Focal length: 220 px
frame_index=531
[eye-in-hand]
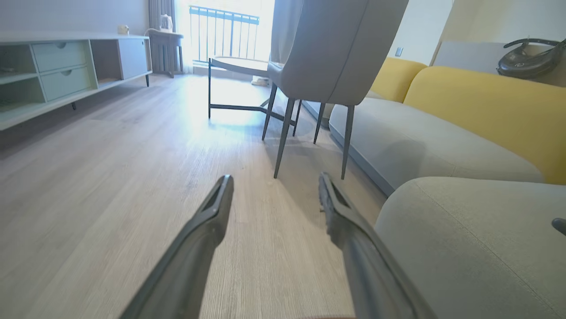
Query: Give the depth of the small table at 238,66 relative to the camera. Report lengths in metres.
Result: roughly 1.43 m
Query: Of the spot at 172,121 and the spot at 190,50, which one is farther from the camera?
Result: the spot at 190,50
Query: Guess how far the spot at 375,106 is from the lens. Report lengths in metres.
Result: roughly 1.43 m
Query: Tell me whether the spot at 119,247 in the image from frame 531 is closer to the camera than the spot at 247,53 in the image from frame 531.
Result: yes
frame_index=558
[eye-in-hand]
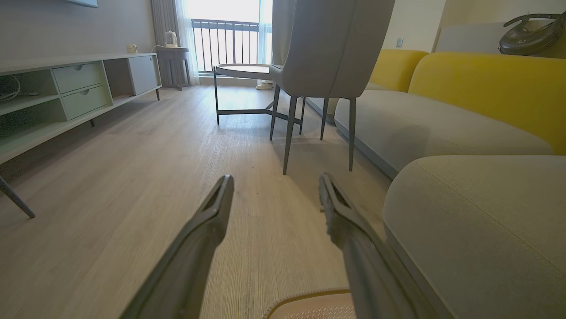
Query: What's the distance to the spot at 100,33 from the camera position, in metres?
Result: roughly 2.06 m
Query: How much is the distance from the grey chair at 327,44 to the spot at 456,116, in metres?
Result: roughly 0.72 m
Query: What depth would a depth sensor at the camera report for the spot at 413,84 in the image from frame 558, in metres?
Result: roughly 1.80 m
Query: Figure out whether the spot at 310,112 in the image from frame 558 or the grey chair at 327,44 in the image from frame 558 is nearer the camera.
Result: the grey chair at 327,44 in the image from frame 558
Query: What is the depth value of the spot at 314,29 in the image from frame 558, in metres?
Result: roughly 0.86 m
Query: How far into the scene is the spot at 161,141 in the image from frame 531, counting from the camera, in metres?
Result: roughly 1.34 m
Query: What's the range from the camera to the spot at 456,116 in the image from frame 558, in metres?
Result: roughly 1.02 m
